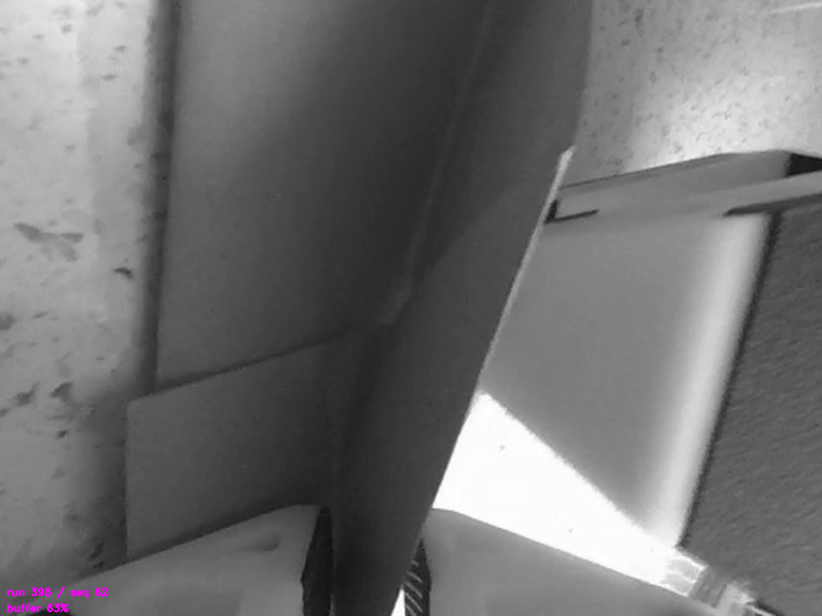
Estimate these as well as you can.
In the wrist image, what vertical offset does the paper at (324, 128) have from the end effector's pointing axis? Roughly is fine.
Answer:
Up by 51 millimetres.
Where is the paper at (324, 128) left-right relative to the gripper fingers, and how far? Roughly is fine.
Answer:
Left by 6 millimetres.
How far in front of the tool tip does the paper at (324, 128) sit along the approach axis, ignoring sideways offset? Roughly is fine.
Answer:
18 millimetres.
